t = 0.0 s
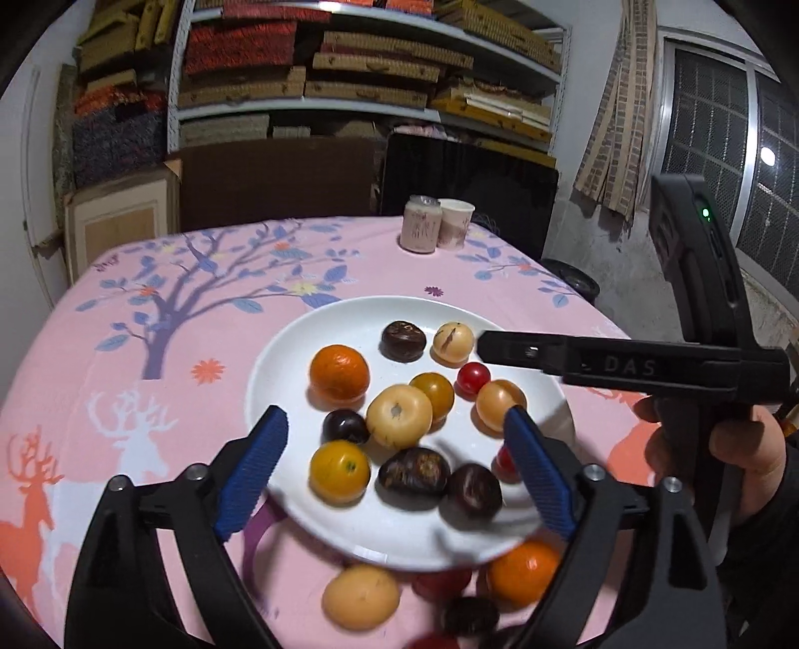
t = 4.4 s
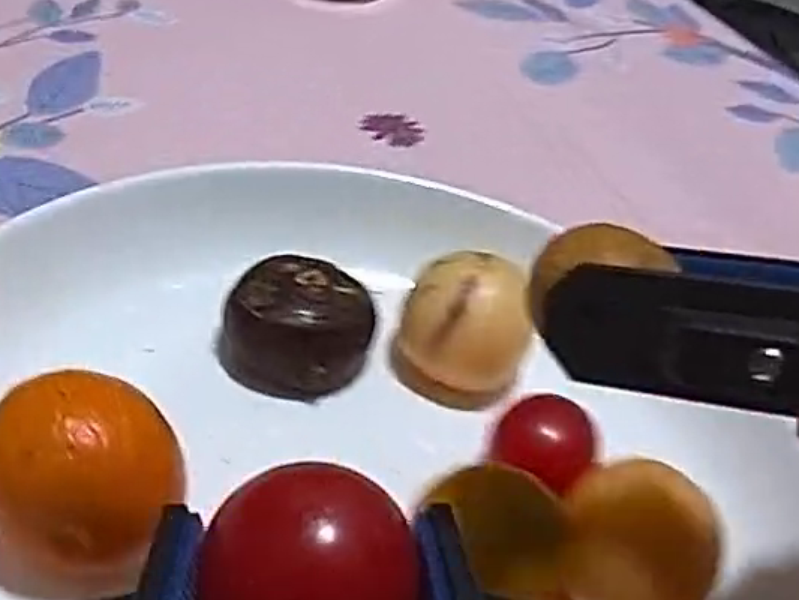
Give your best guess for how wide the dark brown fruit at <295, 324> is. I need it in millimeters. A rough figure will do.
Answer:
42 mm
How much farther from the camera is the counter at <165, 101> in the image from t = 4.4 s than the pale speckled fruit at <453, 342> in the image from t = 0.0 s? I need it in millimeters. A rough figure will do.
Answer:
94 mm
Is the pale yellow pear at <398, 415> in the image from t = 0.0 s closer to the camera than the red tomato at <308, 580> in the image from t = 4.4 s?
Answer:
No
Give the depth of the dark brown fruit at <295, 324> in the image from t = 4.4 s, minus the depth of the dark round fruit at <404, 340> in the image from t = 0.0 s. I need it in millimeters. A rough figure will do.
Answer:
-37 mm
